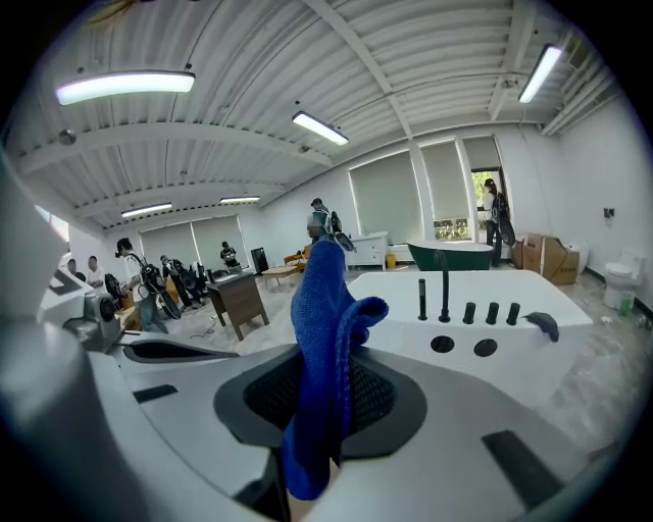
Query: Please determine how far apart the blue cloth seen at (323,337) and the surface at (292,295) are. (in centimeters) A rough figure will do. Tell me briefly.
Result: approx 303 centimetres
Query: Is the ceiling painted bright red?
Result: No, the ceiling is white.
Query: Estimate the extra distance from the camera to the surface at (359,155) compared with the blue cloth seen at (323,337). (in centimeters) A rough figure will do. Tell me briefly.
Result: Approximately 302 centimetres.
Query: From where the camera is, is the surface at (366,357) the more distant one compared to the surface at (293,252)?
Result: no
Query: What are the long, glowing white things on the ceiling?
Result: Ceiling lights
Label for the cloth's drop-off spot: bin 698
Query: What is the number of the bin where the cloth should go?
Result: The cloth should go in bin 698.
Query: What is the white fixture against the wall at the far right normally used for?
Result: It is a toilet, used for going to the bathroom.
